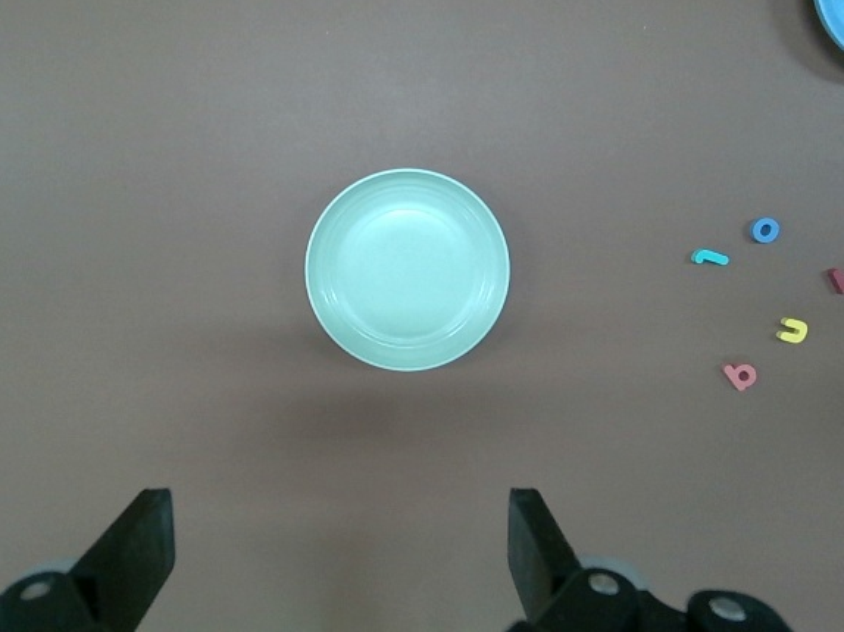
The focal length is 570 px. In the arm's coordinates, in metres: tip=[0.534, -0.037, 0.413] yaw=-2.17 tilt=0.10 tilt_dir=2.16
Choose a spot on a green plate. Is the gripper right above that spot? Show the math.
Green plate: at (408, 265)
Going straight down, the gripper lands at: (382, 274)
Gap right in the image ≈ 0.025 m
Gap up in the image ≈ 0.007 m
Image right, in the arm's axes = (cos(yaw), sin(yaw)) = (cos(-2.17), sin(-2.17)) = (-0.564, -0.826)
Image up, in the arm's axes = (-sin(yaw), cos(yaw)) = (0.826, -0.564)
Move = gap right · image right + gap up · image up = 0.025 · (-0.564, -0.826) + 0.007 · (0.826, -0.564) = (-0.008, -0.025) m
Target = tip + move = (0.534, -0.037) + (-0.008, -0.025) = (0.526, -0.062) m
Distance to move = √((-0.008)² + (-0.025)²) = 0.026 m
Lined up (within 0.02 m)? 0.026 ≥ 0.02, so no
